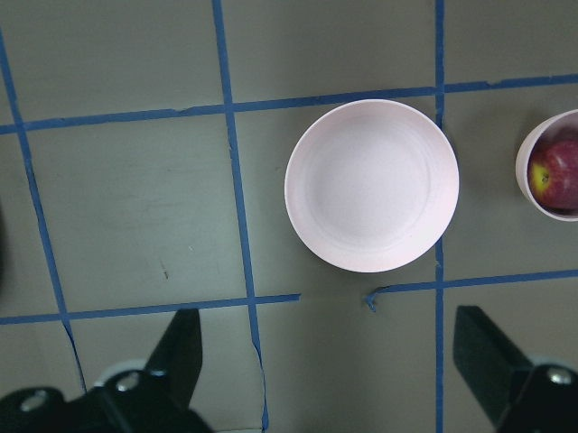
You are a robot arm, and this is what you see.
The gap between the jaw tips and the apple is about 0.402 m.
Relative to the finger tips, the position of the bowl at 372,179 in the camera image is higher.
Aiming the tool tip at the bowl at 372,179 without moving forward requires 0.071 m to the right and 0.009 m up.
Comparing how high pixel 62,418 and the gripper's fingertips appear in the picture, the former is lower.
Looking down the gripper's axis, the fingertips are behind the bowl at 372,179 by 0.351 m.
